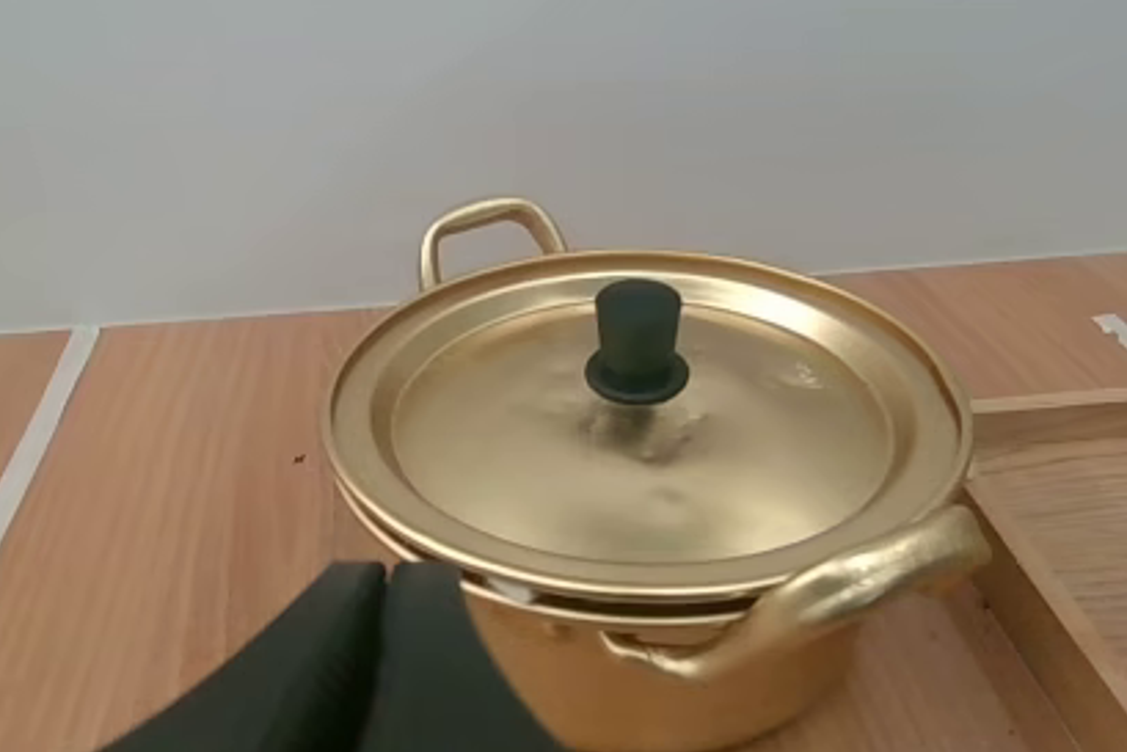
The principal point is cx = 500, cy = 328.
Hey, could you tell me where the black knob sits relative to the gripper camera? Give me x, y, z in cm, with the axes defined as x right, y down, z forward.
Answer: [3.5, 1.1, 28.1]
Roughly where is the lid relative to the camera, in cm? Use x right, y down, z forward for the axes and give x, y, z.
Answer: [1.9, 2.5, 27.7]
